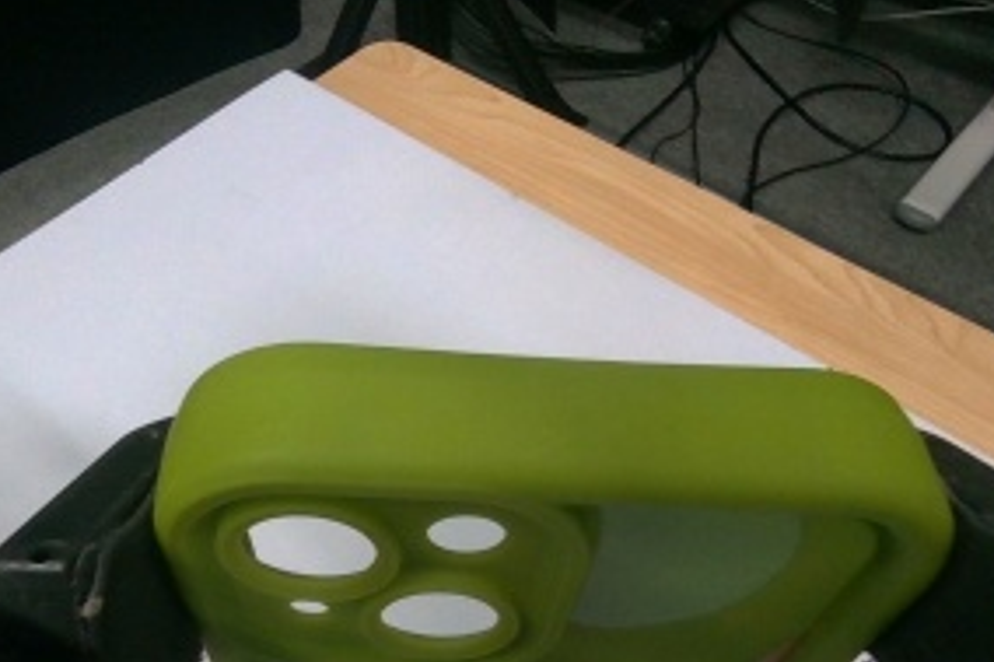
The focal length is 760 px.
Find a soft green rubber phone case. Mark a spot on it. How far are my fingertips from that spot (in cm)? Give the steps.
Where the fingertips would meet: at (503, 456), depth ≈ 11.2 cm
Soft green rubber phone case: at (540, 569), depth ≈ 7.5 cm
Ahead = object depth − fingertip depth = 7.5 − 11.2 = -3.7 cm
Right of the fingertips ≈ 0.1 cm
Down from the fingertips ≈ 0.9 cm
Total distance = √(ahead² + right² + down²) = √((-3.7)² + 0.1² + 0.9²) = 3.8 cm
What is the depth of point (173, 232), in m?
0.44
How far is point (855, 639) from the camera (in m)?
0.08
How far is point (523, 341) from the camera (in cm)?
39.2
